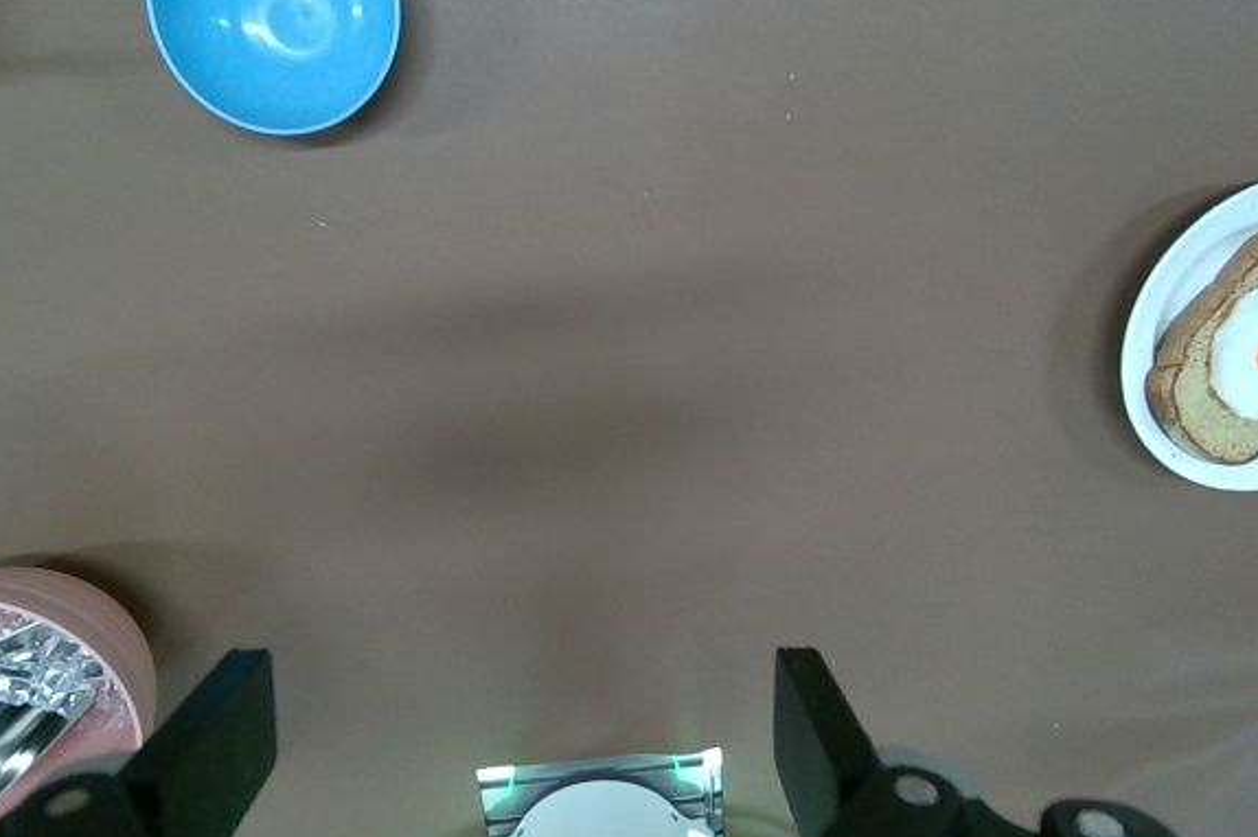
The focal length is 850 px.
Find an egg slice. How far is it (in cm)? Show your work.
Position in the image: (1243, 345)
Opposite edges: (1243, 296), (1243, 417)
Size in the image = 417 - 296 = 121 px
Actual size ≈ 8.3 cm
Depth = focal length × actual size / size in the image = 850 × 8.3 / 121 = 58.3 cm
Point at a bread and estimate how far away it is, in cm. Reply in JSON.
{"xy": [1191, 410], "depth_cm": 56.3}
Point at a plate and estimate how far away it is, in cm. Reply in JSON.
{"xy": [1199, 253], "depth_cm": 56.0}
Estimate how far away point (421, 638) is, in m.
0.63
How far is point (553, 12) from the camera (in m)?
0.51
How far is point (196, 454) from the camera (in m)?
0.58
